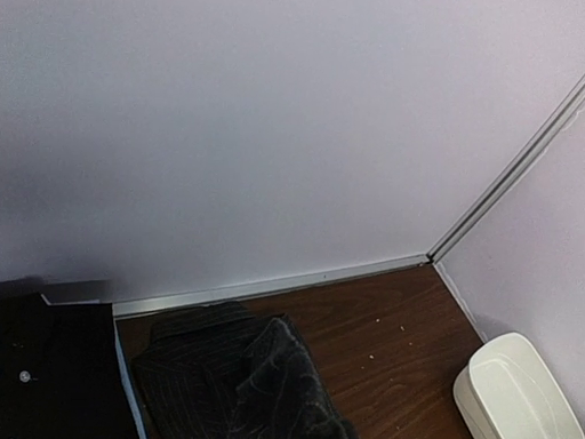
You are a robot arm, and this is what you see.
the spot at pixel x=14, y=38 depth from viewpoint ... 0.221 m
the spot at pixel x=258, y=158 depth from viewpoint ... 0.446 m
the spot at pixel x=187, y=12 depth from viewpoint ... 0.277 m
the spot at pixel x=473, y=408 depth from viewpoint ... 0.574 m
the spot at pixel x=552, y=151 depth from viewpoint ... 0.694 m
